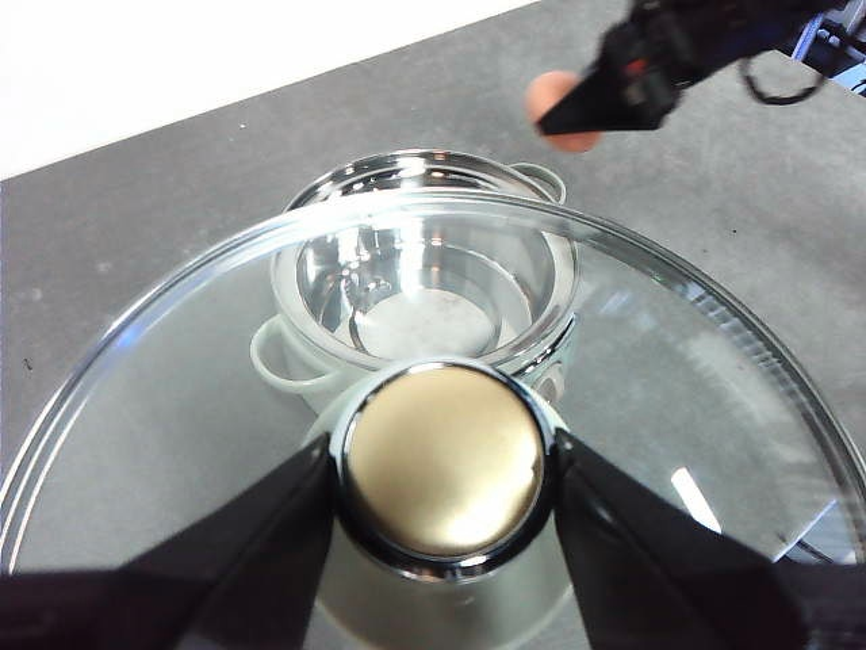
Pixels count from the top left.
Prompt: Between the lid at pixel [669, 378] and the round knob, which would min() with key set to pixel x return, the round knob or the lid?
a. the lid
b. the round knob
Response: b

Prompt: If the camera panned left, would the lid's distance from the centre of the view grow?
a. no
b. yes
Response: b

Prompt: To increase the gap between the round knob and the handle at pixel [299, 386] by moving only the round knob, do I sweep it left or right in the image?
a. left
b. right
Response: b

Prompt: A vertical line starts at the photo's centre and slides sideways. To reach a side edge without ever crossing the handle, which way should it slide, left or right?
a. right
b. left
Response: a

